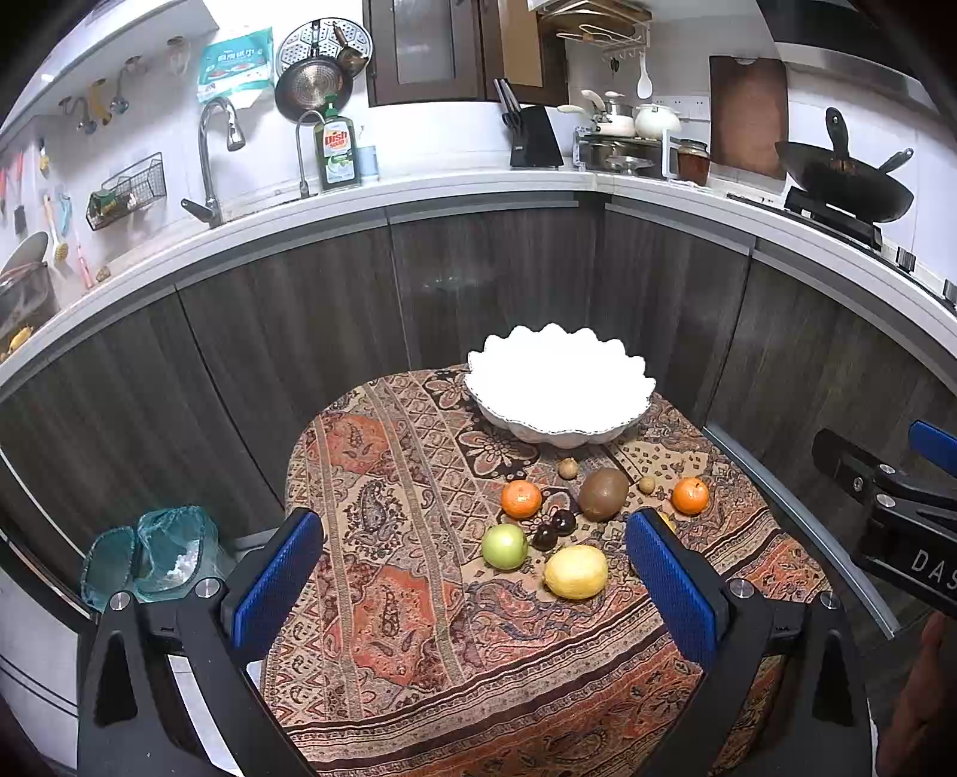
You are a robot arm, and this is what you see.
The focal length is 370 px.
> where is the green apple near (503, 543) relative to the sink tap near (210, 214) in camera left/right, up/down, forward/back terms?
72.5 cm right; 64.3 cm down; 34.5 cm back
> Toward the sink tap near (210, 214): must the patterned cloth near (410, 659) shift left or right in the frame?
left
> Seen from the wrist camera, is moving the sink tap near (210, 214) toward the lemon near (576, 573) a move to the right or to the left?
right
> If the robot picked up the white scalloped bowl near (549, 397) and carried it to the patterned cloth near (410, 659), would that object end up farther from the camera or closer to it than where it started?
closer
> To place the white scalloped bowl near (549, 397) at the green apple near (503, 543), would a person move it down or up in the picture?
down
